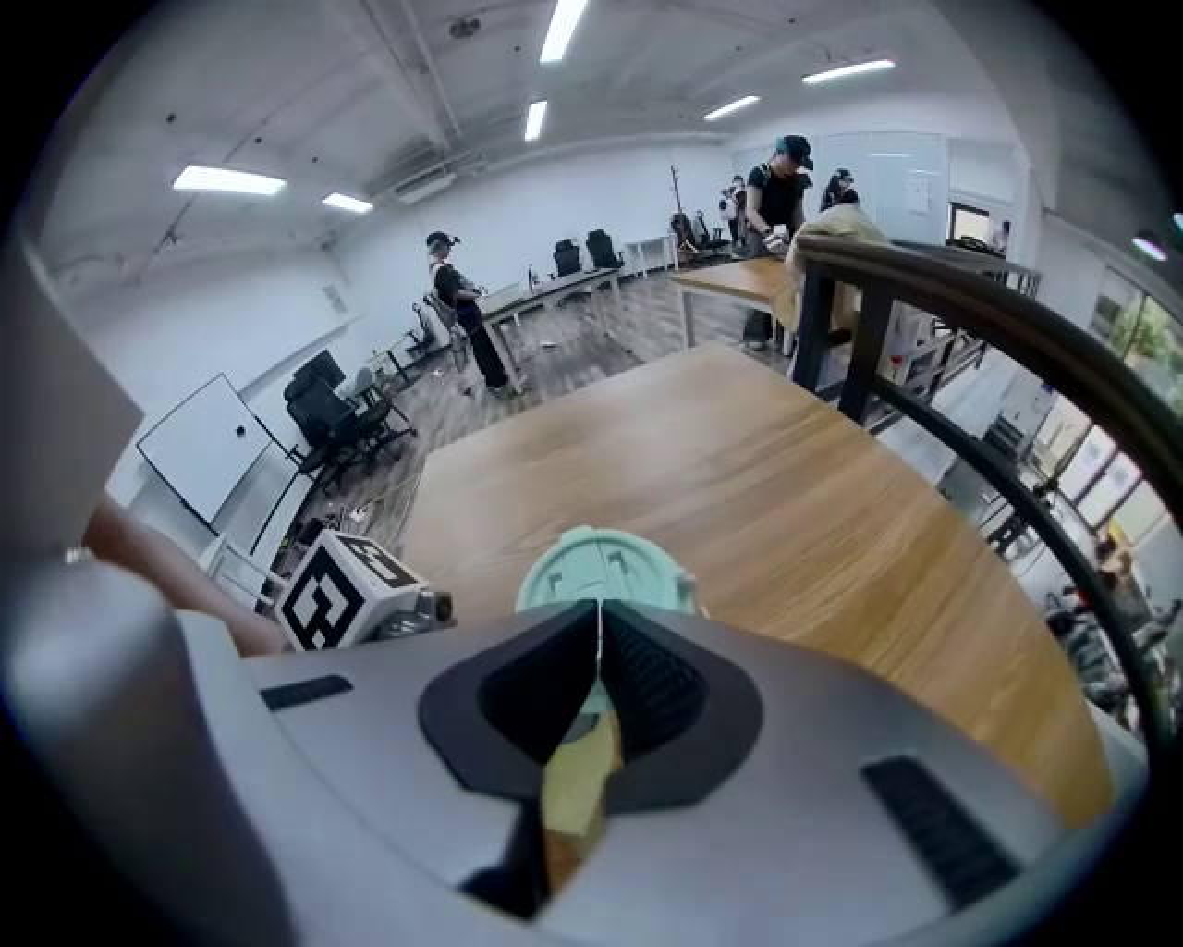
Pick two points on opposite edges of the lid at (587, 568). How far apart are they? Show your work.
Real span: about 8.5 cm
Edge pixels: (531, 568), (685, 570)
Span in the image = sqrt((685 - 531)^2 + (570 - 568)^2) = 154 px
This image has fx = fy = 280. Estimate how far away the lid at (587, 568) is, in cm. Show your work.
Distance from the camera = focal length * real span / span in the image = 280 * 8.5 / 154 = 15.5 cm
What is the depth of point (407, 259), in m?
3.571
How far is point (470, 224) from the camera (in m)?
3.637
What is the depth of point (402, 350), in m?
4.147
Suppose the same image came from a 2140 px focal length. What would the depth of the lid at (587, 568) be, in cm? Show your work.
Distance from the camera = focal length * real span / span in the image = 2140 * 8.5 / 154 = 118.1 cm
